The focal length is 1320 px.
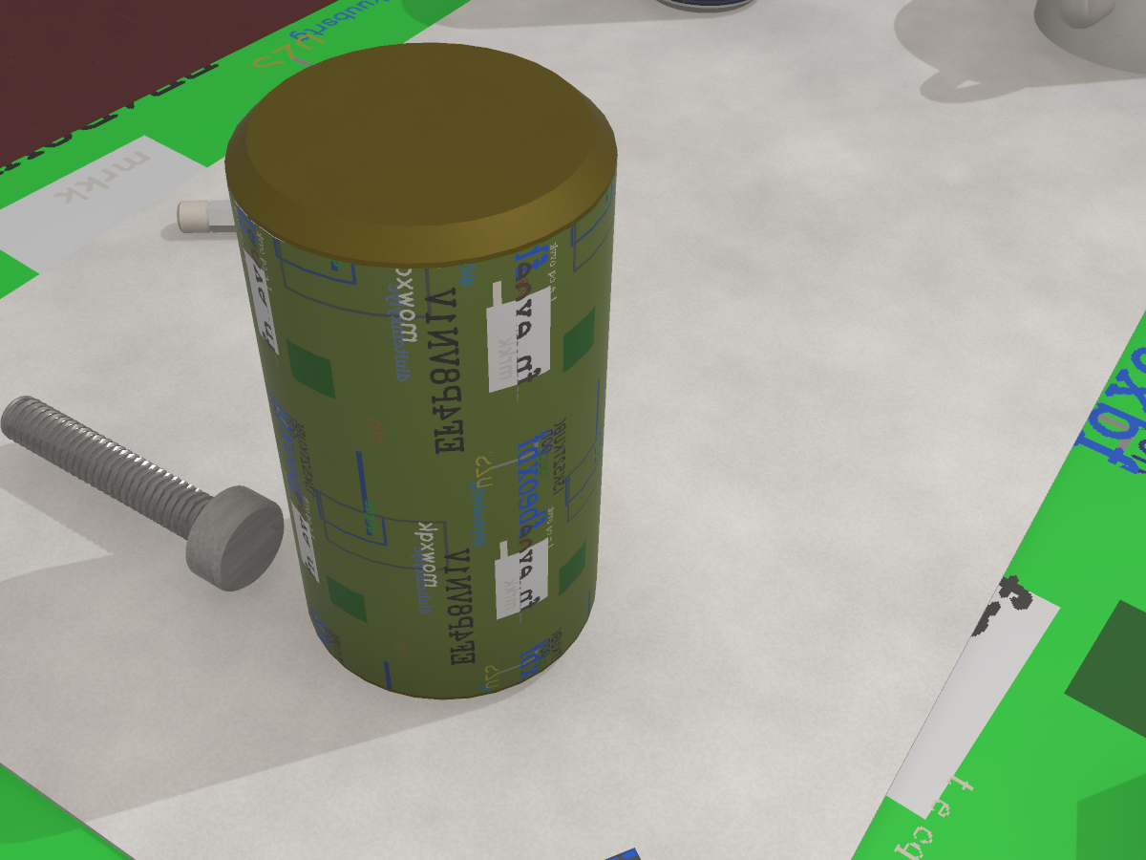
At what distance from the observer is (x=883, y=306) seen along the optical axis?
0.386 meters

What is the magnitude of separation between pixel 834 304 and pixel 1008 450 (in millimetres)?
70

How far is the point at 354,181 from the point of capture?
0.687 ft

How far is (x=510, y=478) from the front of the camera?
238mm

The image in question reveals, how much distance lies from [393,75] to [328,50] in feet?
0.909

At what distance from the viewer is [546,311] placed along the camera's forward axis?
0.712ft

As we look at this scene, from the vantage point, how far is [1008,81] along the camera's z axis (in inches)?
18.99

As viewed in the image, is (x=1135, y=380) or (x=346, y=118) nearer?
(x=346, y=118)

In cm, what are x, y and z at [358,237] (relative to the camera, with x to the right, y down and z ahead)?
(-3.3, -2.9, 20.1)

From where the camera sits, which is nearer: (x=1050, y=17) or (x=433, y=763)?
(x=433, y=763)

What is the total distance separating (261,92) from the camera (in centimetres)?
47.0

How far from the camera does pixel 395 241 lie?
201 mm

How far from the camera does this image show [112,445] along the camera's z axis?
12.47 inches

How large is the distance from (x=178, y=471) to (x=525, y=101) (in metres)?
0.154

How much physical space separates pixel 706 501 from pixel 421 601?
0.096 m

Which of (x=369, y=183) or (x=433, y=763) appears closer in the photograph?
(x=369, y=183)

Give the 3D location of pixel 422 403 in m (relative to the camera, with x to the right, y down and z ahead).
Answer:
(-0.025, -0.004, 0.221)
